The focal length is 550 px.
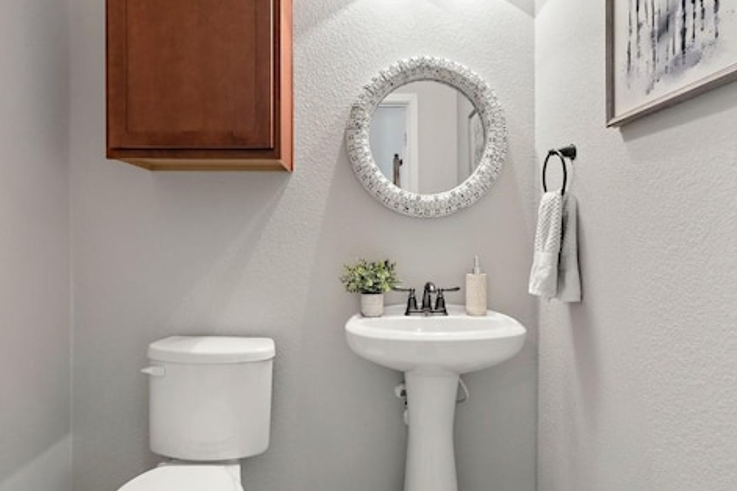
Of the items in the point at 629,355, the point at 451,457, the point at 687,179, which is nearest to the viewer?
the point at 687,179

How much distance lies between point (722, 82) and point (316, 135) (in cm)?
129

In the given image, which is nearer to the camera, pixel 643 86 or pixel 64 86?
pixel 643 86

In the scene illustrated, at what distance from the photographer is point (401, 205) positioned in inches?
77.2

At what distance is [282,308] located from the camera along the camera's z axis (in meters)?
1.99

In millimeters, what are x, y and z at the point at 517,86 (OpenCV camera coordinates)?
(546, -585, 2026)

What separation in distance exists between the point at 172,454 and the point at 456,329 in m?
1.02

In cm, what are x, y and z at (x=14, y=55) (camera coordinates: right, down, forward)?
(-107, -58, 165)

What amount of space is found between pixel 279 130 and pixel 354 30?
60 centimetres

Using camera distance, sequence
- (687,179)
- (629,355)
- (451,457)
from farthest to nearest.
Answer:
(451,457)
(629,355)
(687,179)

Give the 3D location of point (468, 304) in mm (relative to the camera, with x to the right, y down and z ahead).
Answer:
(354, 208, 1951)

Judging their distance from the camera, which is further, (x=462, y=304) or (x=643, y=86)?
(x=462, y=304)

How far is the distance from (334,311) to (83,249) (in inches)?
36.8

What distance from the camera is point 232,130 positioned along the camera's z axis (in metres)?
1.61

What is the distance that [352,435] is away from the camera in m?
2.02

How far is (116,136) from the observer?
160 centimetres

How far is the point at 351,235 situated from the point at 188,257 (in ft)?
1.95

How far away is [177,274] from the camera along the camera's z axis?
1981 millimetres

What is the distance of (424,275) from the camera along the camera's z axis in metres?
2.01

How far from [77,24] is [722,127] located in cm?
202

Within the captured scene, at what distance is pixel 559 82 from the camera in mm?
1803

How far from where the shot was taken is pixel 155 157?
5.32 ft

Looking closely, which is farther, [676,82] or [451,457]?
[451,457]
